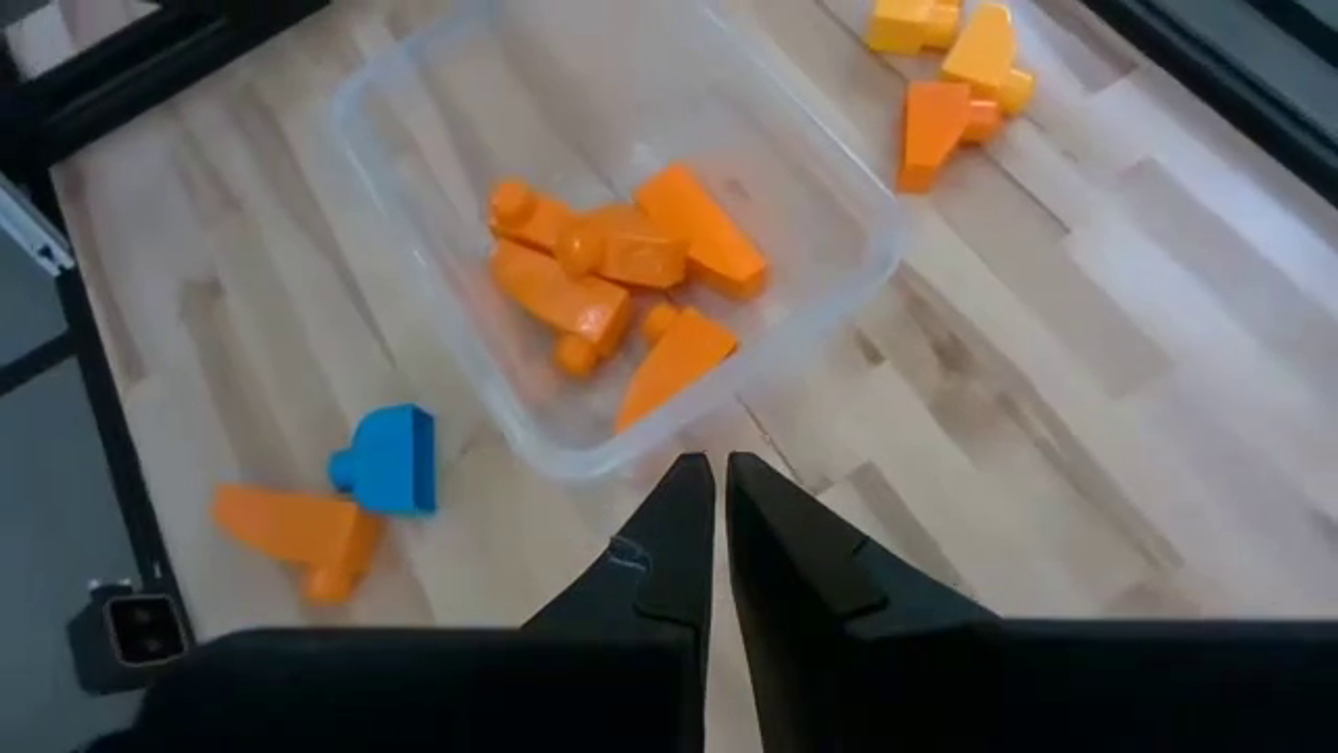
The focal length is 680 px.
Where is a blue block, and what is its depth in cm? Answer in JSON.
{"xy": [383, 471], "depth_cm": 40.0}
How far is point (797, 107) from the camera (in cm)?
47.8
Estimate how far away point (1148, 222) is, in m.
0.415
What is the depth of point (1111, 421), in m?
0.381
